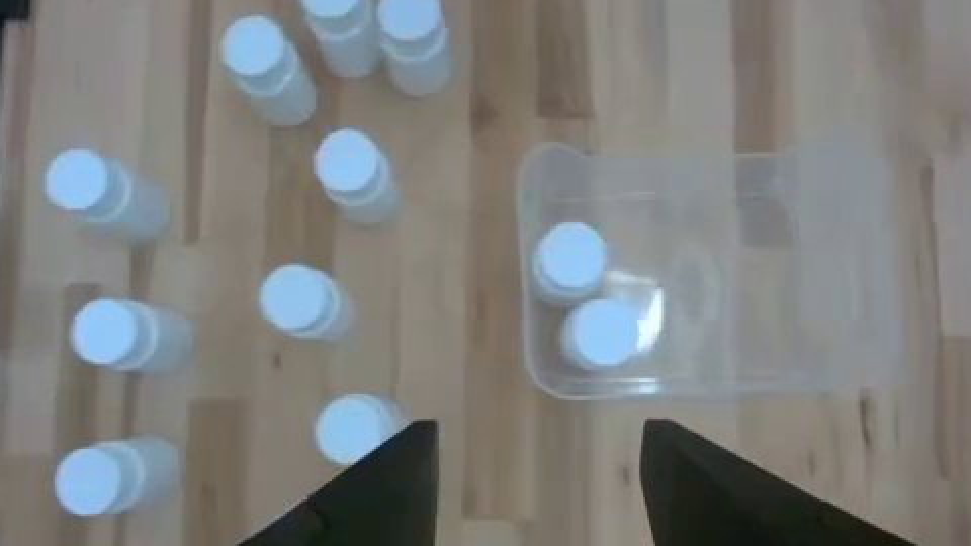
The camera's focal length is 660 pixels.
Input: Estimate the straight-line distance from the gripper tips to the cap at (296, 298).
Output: That's about 271 millimeters.
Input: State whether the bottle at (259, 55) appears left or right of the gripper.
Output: Hmm, left.
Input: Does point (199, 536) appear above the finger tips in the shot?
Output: No.
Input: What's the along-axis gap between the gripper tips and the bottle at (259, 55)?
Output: Around 304 millimeters forward.
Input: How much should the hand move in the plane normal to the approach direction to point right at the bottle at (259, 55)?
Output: You'd move 133 millimeters left and 73 millimeters up.
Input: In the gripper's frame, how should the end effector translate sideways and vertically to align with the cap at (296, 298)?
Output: It's 108 millimeters left and 51 millimeters down.
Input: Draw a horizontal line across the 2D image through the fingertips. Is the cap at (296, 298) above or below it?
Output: The cap at (296, 298) appears above the fingertips in the 2D image.
